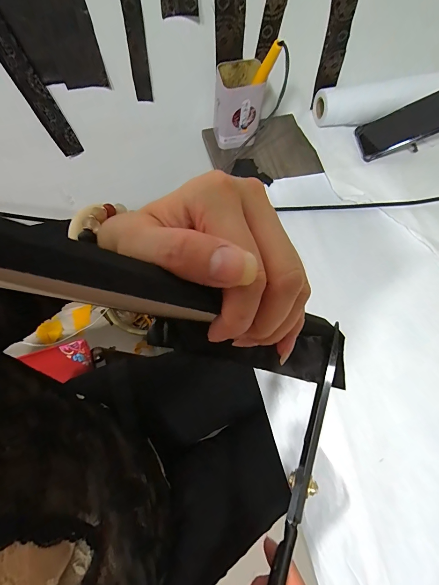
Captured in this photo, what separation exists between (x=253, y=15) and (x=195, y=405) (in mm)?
595

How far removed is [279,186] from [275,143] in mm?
100

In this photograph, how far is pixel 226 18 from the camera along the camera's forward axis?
0.43 meters

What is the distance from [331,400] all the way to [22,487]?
1.157ft

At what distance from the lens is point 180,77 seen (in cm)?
48.0

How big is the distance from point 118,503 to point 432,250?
1.842 feet

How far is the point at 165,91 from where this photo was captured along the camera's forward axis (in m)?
0.50

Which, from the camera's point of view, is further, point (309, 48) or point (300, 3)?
point (309, 48)

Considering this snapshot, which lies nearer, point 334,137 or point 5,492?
point 5,492

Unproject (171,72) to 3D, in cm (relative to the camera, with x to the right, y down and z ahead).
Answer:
(-7.6, -34.9, 47.1)

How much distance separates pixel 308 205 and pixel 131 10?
14.57 inches

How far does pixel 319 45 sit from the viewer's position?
49.6 cm

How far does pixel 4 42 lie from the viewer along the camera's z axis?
38.4 cm

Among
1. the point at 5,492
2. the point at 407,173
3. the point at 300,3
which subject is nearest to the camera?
the point at 5,492

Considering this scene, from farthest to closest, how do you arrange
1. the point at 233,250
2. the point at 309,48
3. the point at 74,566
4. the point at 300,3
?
the point at 309,48 > the point at 300,3 > the point at 74,566 > the point at 233,250

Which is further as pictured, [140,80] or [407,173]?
[407,173]

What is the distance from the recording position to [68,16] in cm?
39.6

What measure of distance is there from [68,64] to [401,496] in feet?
2.38

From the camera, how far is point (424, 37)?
1.572ft

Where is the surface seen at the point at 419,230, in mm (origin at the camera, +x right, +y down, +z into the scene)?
(337, -104, 500)

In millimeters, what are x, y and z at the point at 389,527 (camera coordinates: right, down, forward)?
(201, 279, 352)

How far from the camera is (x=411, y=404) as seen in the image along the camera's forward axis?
1.335 feet

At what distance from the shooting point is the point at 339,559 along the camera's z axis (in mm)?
359
